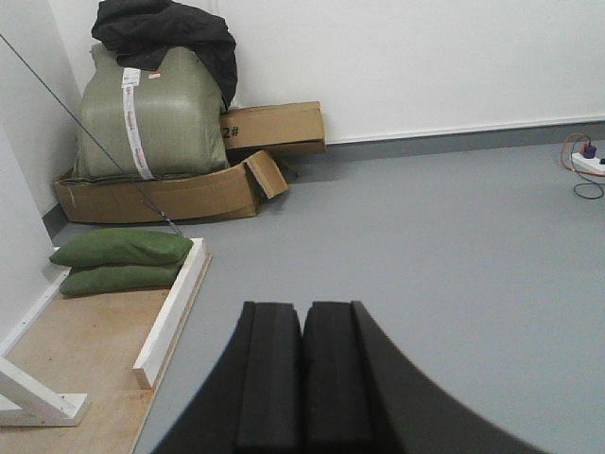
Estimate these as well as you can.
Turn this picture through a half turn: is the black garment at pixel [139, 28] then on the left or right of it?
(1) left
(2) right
(2) right
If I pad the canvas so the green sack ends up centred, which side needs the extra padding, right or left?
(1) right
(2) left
(2) left
